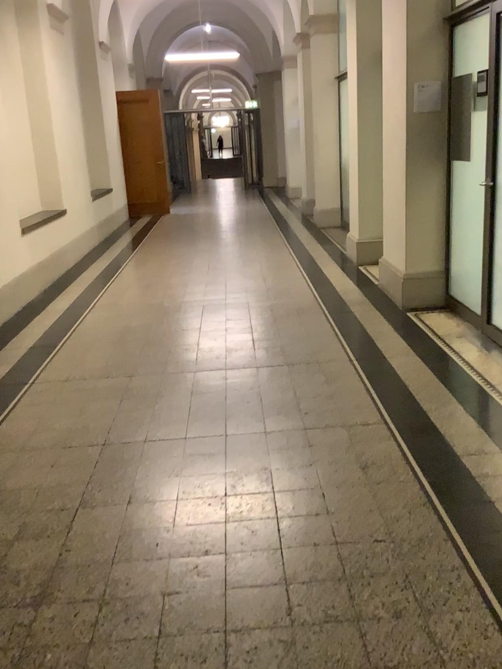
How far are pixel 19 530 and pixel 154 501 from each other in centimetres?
53

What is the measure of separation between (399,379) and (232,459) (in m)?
1.35

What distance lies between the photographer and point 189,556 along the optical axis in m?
2.47

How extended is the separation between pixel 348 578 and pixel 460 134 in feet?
11.9

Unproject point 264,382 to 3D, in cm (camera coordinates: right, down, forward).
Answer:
(8, 29, 414)

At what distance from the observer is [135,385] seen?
166 inches

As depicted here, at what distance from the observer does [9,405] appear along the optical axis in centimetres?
401

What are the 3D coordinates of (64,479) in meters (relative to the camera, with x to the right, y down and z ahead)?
(-0.83, 0.64, 3.09)

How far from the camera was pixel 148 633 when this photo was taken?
83.0 inches

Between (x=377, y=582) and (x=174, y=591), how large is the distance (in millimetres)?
669

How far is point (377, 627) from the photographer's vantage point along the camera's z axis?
6.76ft

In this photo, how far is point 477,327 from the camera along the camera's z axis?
15.9 ft

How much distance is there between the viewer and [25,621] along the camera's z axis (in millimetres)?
2210

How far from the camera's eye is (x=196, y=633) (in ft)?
6.87

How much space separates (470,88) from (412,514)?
3163mm

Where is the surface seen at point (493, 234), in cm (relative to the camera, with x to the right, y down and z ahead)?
(157, -65, 440)

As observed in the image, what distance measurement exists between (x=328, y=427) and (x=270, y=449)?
0.38 metres

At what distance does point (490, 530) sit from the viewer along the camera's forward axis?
250 cm
